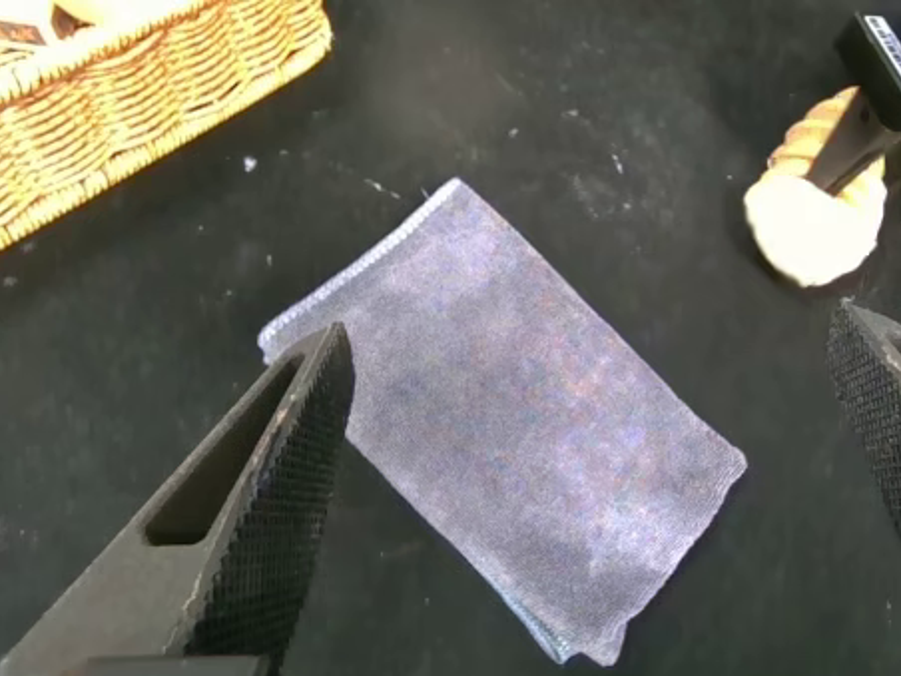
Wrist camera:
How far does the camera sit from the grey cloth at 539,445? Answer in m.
approx. 0.256 m
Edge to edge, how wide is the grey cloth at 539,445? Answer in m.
approx. 0.112 m
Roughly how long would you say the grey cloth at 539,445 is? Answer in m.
approx. 0.178 m
